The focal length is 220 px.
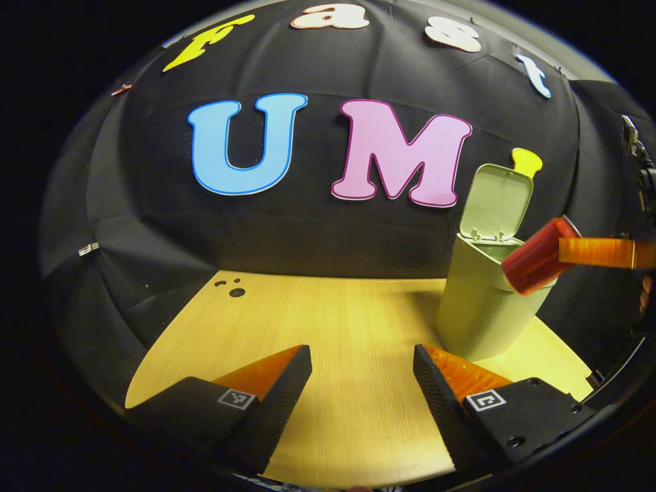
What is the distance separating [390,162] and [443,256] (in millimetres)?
380

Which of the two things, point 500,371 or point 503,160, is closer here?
point 500,371

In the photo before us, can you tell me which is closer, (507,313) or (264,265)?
(507,313)

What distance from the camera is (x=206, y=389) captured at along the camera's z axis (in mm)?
69

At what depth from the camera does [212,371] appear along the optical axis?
1.130 ft

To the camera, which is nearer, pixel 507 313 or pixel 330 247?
pixel 507 313

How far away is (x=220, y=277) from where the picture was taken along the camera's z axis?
2.424 feet

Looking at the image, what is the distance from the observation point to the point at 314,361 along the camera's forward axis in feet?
1.33

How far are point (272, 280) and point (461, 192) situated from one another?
67.1 centimetres

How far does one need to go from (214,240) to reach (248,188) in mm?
243

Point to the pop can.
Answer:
[531,254]

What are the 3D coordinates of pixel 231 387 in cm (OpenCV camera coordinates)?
(-5.4, 8.1, 8.3)

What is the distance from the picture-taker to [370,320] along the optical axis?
533 millimetres

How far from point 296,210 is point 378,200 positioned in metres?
0.21

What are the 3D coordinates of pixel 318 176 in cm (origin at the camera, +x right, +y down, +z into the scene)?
(-2.8, -19.1, 51.0)

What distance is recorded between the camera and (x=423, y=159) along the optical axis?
0.47 m

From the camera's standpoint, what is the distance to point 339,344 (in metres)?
0.46

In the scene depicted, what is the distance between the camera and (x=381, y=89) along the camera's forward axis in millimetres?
384
